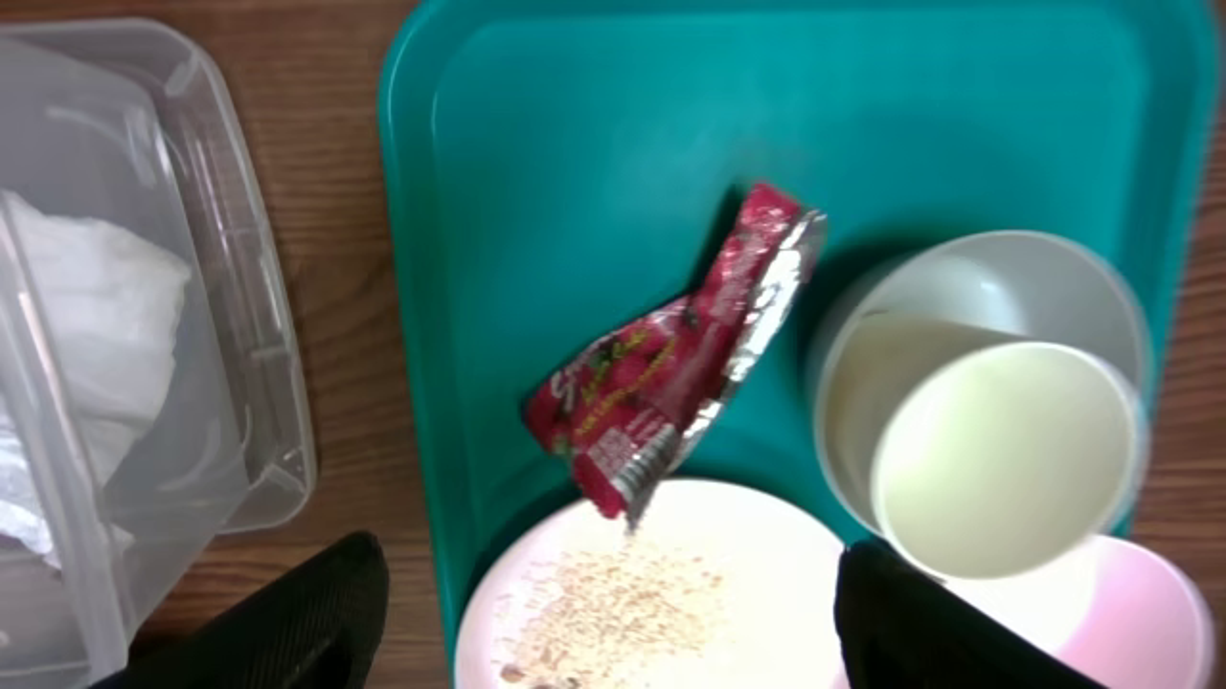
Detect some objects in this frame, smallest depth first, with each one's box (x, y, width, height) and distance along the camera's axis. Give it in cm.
white cup: [822, 312, 325, 266], 18.4 cm
clear plastic container: [0, 19, 316, 670], 21.4 cm
white crumpled tissue: [0, 189, 192, 379], 21.9 cm
teal tray: [379, 0, 837, 653], 23.4 cm
red snack wrapper: [523, 184, 303, 342], 23.7 cm
white plate: [454, 480, 391, 209], 27.5 cm
pink cup: [948, 536, 267, 153], 28.7 cm

